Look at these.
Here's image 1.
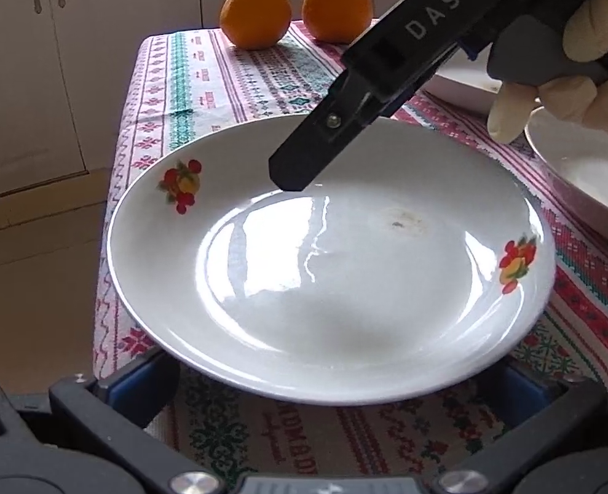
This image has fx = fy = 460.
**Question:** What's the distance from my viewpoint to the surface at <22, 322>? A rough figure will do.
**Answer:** Roughly 36 inches.

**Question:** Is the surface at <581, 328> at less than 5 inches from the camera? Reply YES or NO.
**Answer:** NO.

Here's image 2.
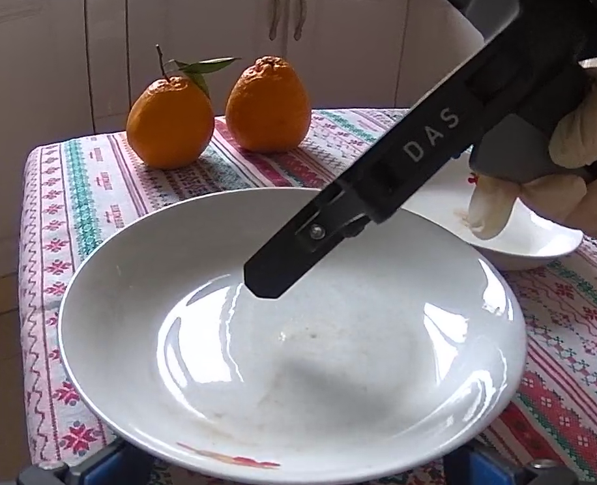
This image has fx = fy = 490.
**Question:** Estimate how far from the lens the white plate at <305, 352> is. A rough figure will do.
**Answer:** Roughly 7 inches.

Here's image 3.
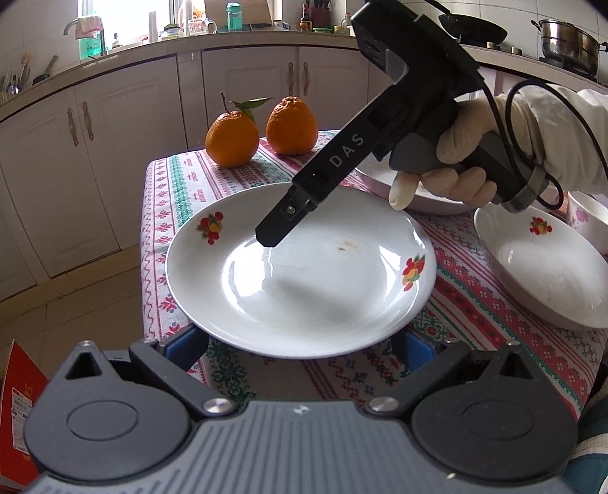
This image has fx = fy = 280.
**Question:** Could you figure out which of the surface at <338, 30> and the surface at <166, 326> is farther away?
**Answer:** The surface at <338, 30>.

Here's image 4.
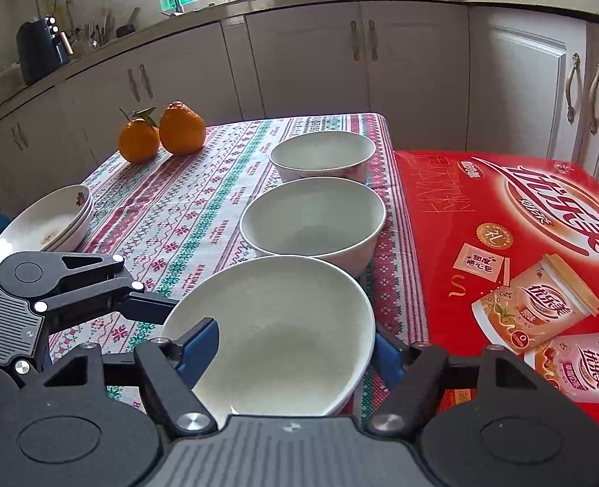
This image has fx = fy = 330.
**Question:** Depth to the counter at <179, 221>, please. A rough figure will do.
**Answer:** Roughly 14 inches.

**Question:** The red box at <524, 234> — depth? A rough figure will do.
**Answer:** Roughly 11 inches.

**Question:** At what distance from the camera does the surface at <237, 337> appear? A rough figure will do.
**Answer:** Roughly 7 inches.

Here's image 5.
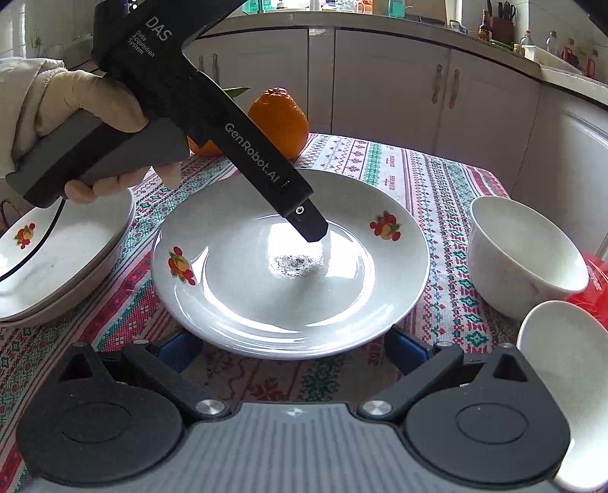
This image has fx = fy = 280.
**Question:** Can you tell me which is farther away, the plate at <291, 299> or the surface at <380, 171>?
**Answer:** The surface at <380, 171>.

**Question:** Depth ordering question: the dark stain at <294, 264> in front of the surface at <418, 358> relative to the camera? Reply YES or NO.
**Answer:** NO.

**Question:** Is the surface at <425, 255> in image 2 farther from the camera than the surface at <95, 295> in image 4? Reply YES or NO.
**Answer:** YES.

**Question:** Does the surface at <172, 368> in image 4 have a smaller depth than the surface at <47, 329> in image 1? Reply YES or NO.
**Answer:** YES.

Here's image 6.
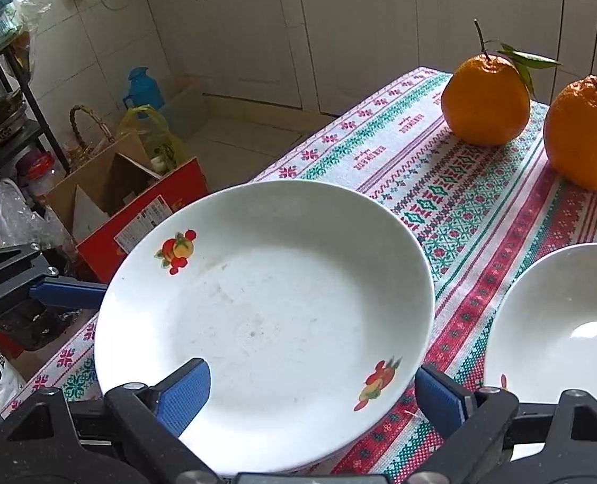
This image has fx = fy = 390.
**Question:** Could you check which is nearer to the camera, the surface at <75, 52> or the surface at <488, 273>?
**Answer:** The surface at <488, 273>.

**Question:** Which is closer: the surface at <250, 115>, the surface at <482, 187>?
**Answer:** The surface at <482, 187>.

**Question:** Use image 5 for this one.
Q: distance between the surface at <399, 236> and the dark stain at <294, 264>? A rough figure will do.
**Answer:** Roughly 3 inches.

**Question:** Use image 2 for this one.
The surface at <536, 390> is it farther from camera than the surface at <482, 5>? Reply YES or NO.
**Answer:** YES.

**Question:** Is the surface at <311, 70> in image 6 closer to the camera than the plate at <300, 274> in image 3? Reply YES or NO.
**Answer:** NO.

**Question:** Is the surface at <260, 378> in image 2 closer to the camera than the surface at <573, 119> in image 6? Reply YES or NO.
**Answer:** YES.

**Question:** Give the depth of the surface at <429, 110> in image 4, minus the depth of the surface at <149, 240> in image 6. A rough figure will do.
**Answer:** 33 inches.

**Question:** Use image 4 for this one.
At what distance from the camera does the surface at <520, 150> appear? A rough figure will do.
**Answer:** Roughly 28 inches.

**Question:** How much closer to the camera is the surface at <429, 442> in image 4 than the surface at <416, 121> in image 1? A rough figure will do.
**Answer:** 11 inches.

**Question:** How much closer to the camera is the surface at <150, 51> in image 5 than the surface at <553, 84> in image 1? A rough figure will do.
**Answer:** 3 inches.

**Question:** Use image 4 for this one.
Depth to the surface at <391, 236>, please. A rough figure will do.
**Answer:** Roughly 12 inches.

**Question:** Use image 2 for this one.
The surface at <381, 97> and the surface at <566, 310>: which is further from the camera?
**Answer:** The surface at <381, 97>.

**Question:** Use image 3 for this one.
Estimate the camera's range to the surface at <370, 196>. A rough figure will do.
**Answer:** Roughly 9 inches.

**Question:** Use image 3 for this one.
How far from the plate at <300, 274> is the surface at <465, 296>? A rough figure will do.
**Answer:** Roughly 5 inches.

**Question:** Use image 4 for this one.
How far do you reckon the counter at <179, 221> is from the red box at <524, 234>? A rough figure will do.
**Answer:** Roughly 15 inches.

